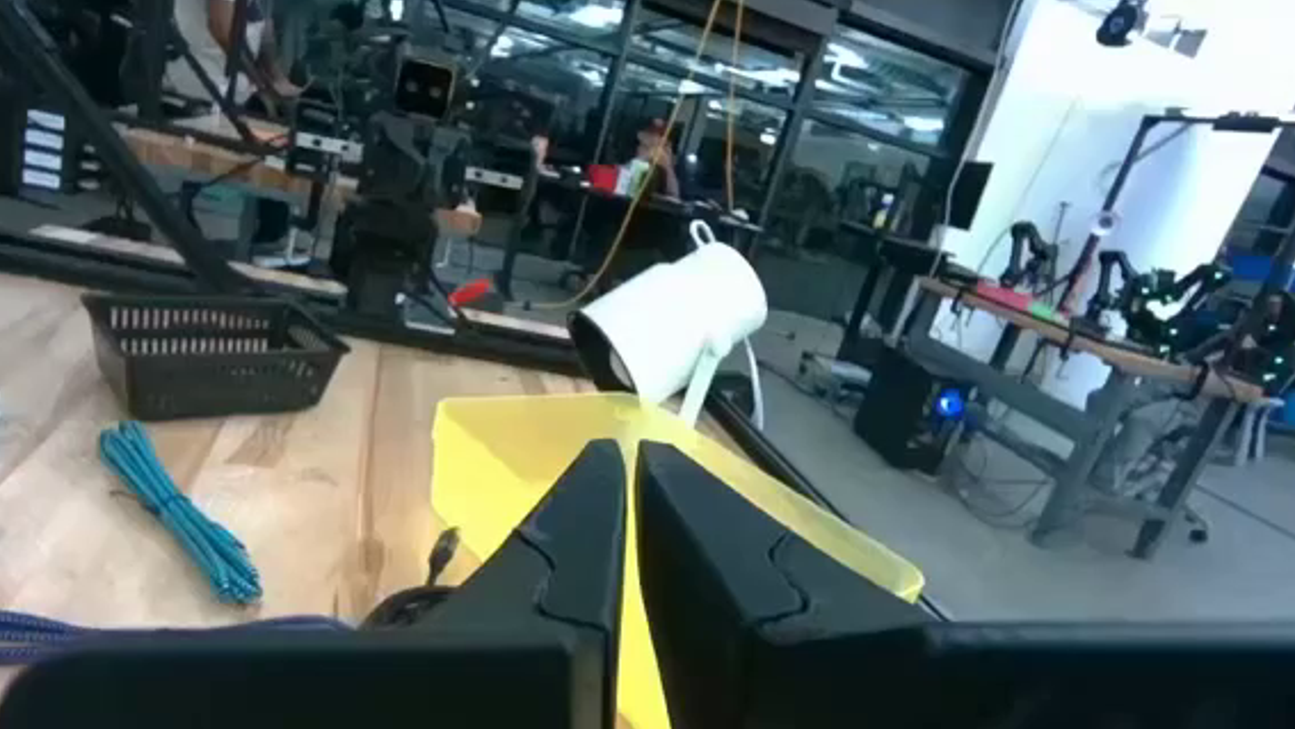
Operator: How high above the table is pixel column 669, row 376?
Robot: 69 millimetres
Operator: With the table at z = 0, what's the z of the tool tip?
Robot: 204 millimetres
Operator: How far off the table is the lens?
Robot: 251 millimetres
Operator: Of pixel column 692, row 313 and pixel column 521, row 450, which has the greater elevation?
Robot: pixel column 692, row 313
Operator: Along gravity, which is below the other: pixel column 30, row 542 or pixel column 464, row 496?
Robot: pixel column 30, row 542
